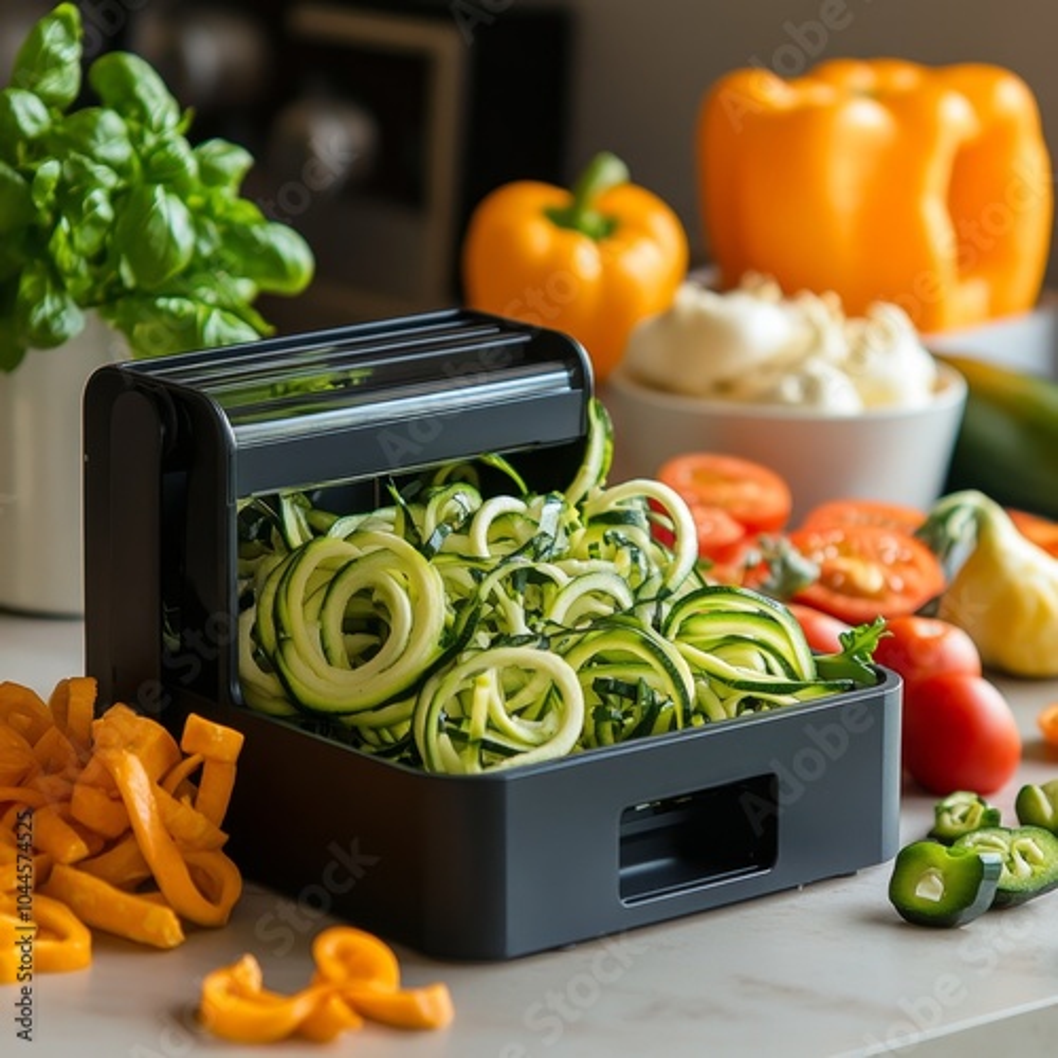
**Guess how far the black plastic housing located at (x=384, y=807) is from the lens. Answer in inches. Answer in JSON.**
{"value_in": 34.9}

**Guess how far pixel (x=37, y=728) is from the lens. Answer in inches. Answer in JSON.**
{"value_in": 37.3}

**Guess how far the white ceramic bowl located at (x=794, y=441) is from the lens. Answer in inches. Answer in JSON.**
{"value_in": 49.2}

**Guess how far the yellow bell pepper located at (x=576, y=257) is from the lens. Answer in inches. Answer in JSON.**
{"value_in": 55.6}

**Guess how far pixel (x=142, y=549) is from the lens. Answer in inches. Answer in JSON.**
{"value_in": 36.9}

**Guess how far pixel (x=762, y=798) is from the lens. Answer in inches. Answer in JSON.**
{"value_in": 36.3}

